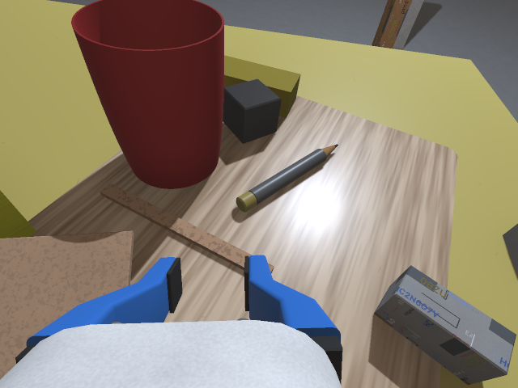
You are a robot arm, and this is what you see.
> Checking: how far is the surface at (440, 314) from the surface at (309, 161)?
Approx. 0.143 m
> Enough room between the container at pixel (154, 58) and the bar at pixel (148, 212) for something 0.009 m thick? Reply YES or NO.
YES
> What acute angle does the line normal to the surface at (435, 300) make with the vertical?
Approx. 0 degrees
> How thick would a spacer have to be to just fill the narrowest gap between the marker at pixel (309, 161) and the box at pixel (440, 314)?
Approx. 0.104 m
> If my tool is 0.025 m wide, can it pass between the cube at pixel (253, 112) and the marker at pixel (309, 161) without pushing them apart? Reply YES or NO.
YES
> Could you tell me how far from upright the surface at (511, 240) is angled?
Approx. 0 degrees
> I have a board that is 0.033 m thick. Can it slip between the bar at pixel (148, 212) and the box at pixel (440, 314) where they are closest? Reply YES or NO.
YES
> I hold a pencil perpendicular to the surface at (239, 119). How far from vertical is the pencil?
Approx. 90 degrees
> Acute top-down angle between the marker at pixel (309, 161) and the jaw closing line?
Approx. 40 degrees
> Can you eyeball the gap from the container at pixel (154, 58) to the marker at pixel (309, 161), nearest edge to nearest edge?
Approx. 0.036 m
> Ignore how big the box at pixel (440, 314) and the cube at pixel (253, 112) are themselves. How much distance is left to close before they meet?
Approx. 0.168 m
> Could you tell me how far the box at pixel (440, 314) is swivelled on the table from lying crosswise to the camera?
Approx. 41 degrees
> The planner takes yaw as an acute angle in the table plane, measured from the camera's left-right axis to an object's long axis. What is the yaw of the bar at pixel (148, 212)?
Approx. 27 degrees
